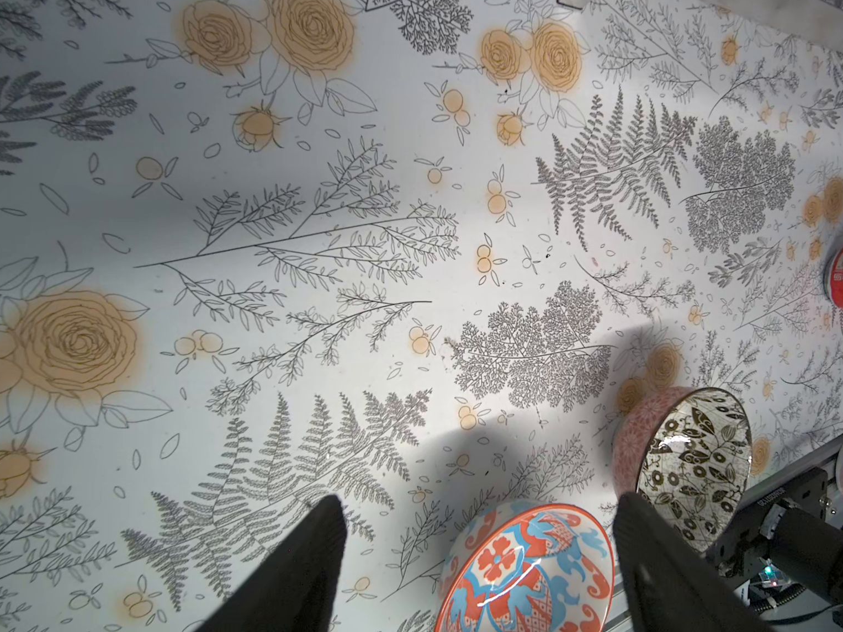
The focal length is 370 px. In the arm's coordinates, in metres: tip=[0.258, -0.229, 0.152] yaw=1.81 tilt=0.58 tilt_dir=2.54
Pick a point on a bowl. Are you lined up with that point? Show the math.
Bowl: at (527, 573)
Going straight down, the gripper lands at: (373, 372)
Offset right in the image ~ 0.099 m
Offset up in the image ~ -0.146 m
Image right, in the arm's axes = (cos(yaw), sin(yaw)) = (cos(1.81), sin(1.81)) = (-0.237, 0.972)
Image up, in the arm's axes = (-sin(yaw), cos(yaw)) = (-0.972, -0.237)
Move = offset right * image right + offset up * image up = 0.099 * (-0.237, 0.972) + (-0.146) * (-0.972, -0.237) = (0.118, 0.131) m
Goal = tip + move = (0.258, -0.229) + (0.118, 0.131) = (0.376, -0.098) m
Distance to move = sqrt(0.118**2 + 0.131**2) = 0.176 m
Lined up (within 0.02 m)? 0.176 >= 0.02, so no
